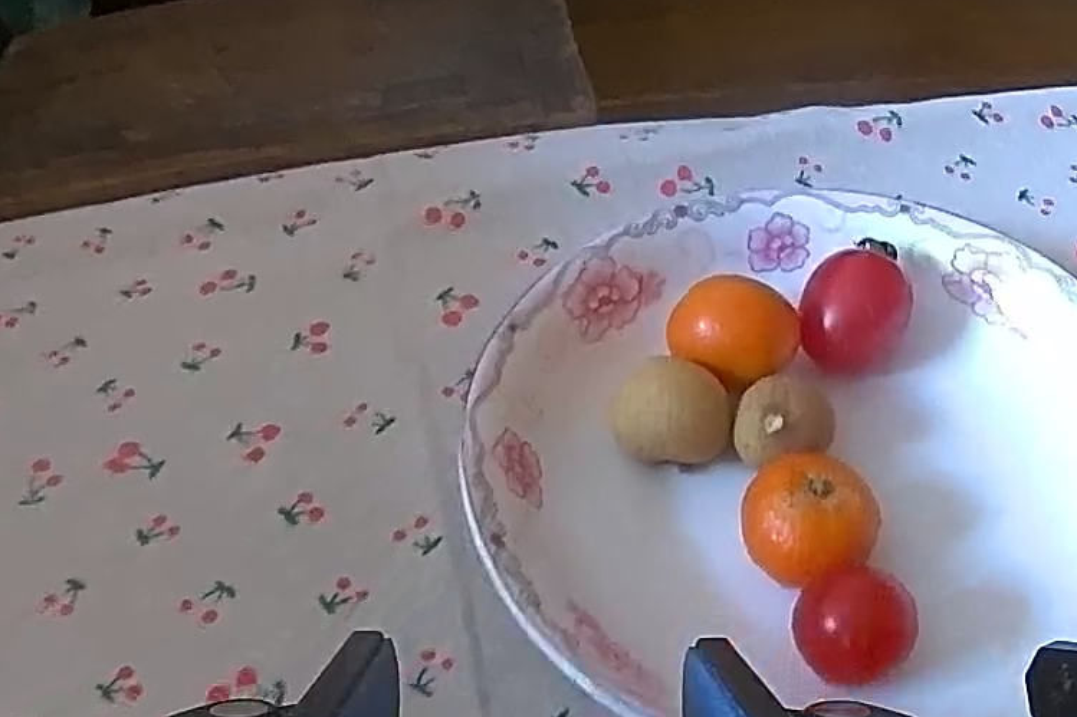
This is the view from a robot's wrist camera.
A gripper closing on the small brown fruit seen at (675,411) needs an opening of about 31 mm.
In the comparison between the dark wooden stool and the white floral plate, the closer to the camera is the white floral plate.
